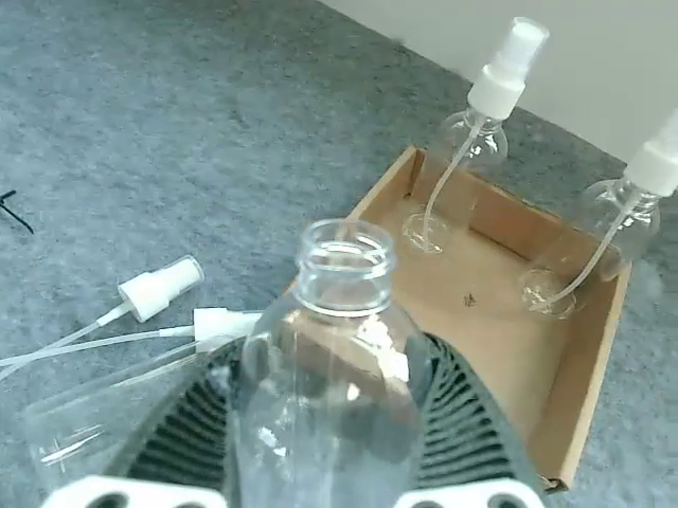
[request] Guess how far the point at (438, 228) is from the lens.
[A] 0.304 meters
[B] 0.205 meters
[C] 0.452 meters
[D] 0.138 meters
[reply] A
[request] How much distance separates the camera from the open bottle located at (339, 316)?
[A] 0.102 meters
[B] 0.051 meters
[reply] A
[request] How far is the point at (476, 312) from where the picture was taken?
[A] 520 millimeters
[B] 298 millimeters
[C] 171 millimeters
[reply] B
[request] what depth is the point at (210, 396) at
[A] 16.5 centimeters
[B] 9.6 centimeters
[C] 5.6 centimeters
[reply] B
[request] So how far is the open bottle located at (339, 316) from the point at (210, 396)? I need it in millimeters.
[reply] 30 millimeters
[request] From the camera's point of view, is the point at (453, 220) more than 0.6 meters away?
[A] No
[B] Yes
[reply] A
